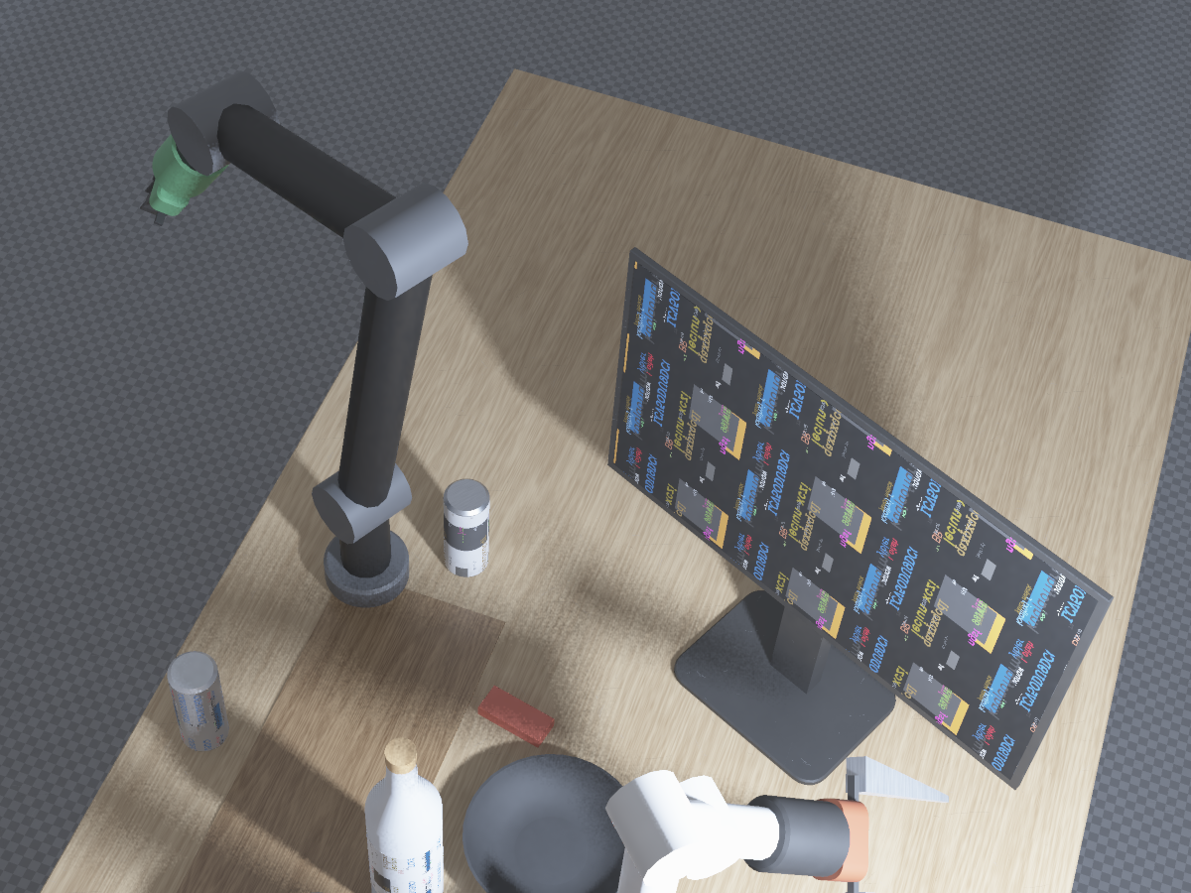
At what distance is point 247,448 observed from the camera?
353.2 cm

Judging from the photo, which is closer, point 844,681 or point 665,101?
point 844,681

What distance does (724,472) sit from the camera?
202.5 centimetres

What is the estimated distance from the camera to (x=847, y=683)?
2203 mm

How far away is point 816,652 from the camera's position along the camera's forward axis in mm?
2121

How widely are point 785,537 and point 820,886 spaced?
38.4cm

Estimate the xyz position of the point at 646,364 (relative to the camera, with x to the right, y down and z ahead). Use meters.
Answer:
(0.054, -0.086, 2.012)

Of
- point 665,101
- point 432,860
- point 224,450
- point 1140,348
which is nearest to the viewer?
point 432,860

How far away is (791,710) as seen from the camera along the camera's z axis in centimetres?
217.6

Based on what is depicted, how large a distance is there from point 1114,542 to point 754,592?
1.520 ft

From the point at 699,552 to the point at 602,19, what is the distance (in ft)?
7.513

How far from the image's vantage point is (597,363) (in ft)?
8.157

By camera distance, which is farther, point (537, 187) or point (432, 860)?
point (537, 187)

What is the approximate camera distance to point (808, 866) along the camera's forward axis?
162.9cm

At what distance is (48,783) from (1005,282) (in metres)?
1.713

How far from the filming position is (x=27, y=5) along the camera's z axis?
4240 millimetres

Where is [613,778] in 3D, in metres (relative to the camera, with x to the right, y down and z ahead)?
(0.020, 0.361, 2.075)
